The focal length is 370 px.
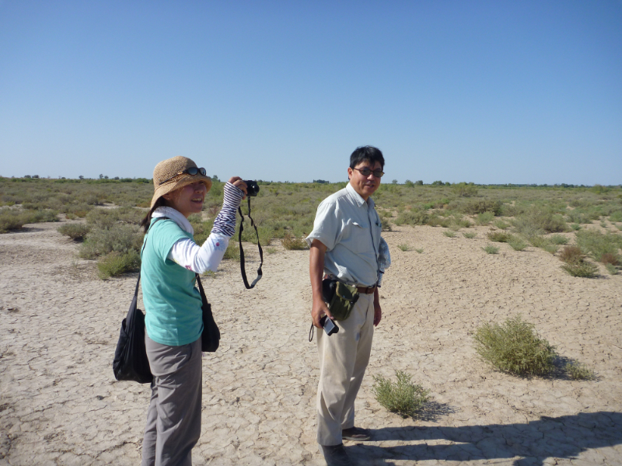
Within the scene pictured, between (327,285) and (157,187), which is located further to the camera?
(327,285)

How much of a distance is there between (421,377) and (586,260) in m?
8.07

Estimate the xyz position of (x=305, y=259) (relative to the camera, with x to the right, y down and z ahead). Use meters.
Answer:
(-0.14, 0.71, 10.15)

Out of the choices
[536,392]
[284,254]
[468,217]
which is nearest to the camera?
[536,392]

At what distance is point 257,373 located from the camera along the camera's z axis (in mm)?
4031

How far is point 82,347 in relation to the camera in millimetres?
4480

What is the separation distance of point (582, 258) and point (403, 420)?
27.7 feet

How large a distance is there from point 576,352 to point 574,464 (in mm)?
2298

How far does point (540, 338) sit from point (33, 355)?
6188mm

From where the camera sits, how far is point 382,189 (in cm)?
4759

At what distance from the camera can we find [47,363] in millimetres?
4047

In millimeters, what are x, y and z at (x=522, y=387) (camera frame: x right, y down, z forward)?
(2109, 1542, 3740)

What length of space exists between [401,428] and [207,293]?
4.55 m

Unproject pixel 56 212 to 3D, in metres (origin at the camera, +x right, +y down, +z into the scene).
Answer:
(-12.03, -0.97, 17.69)

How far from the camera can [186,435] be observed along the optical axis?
6.08 feet

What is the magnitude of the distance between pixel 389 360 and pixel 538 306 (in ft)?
11.2

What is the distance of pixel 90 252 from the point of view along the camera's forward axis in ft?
30.1

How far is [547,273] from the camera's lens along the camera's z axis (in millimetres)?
8172

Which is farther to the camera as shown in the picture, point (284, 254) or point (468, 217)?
point (468, 217)

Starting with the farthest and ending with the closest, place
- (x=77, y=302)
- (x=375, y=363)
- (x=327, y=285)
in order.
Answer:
(x=77, y=302) > (x=375, y=363) > (x=327, y=285)

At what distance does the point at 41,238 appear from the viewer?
11992 millimetres

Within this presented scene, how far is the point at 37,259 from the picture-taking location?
352 inches

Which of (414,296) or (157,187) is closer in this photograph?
(157,187)
